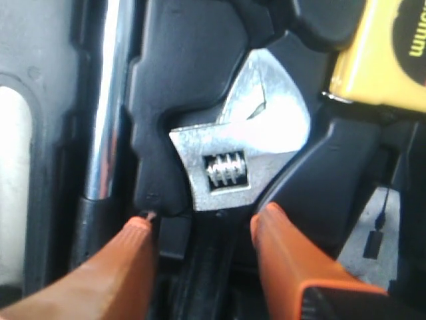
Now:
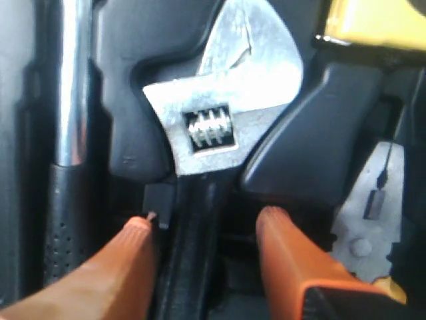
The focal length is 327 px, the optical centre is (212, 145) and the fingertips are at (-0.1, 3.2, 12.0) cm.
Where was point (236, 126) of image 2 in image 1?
[250, 169]
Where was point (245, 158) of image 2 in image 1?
[257, 197]
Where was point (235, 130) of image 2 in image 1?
[249, 172]
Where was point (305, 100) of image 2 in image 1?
[312, 149]
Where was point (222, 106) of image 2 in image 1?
[238, 151]
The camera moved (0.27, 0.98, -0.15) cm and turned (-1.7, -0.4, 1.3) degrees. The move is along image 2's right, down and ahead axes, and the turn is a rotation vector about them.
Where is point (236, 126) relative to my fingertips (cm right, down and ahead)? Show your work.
In image 1: (250, 169)
Lens distortion: small
With the camera's turn undone = (250, 169) rotated by (1.7, 0.4, -1.3) degrees = (253, 158)
Shift in y = 158 − 126 = 32 px
Pixels from centre = 158 − 145 = 13 px
Depth = (focal length × move down − pixels from centre × move ahead) ÷ shift = (327 × 0.98 − 13 × (-0.15)) ÷ 32 = (320.46 − (-1.95)) ÷ 32 = 322.41 ÷ 32 = 10.1 cm
Right of the camera = (x − centre x) × depth ÷ focal length = (236 − 212) × 10.1 ÷ 327 = 0.7 cm
Down from the camera = (y − centre y) × depth ÷ focal length = (126 − 145) × 10.1 ÷ 327 = -0.6 cm
From the fingertips = (right, down, depth) − fingertips = (0.7, -0.6, 10.1) − (-0.1, 3.2, 12.0) = (0.8, -3.8, -1.9) cm
Would the fingertips close on that exact spot? no
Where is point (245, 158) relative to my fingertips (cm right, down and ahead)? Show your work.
In image 1: (257, 197)
Lens distortion: small
With the camera's turn undone = (257, 197) rotated by (1.7, 0.4, -1.3) degrees = (260, 186)
Shift in y = 186 − 158 = 28 px
Pixels from centre = 186 − 145 = 41 px
Depth = (focal length × move down − pixels from centre × move ahead) ÷ shift = (327 × 0.98 − 41 × (-0.15)) ÷ 28 = (320.46 − (-6.15)) ÷ 28 = 326.61 ÷ 28 = 11.7 cm
Right of the camera = (x − centre x) × depth ÷ focal length = (245 − 212) × 11.7 ÷ 327 = 1.2 cm
Down from the camera = (y − centre y) × depth ÷ focal length = (158 − 145) × 11.7 ÷ 327 = 0.5 cm
From the fingertips = (right, down, depth) − fingertips = (1.2, 0.5, 11.7) − (-0.1, 3.2, 12.0) = (1.3, -2.7, -0.3) cm
Would the fingertips close on that exact spot? no
